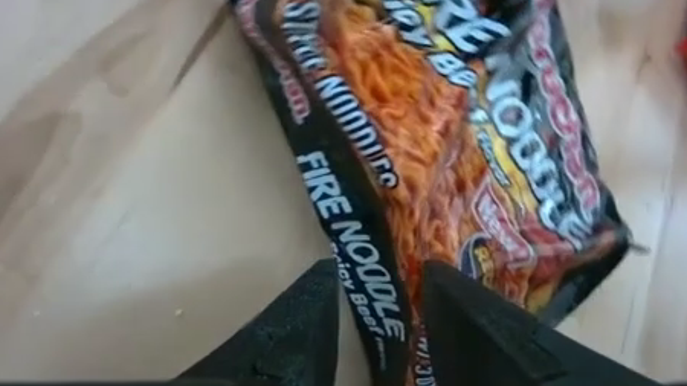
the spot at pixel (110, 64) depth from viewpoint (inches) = 4.3
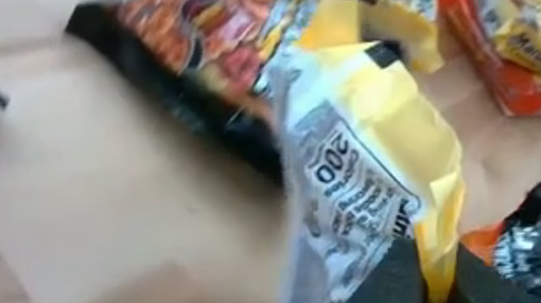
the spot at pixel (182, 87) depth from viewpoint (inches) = 9.6
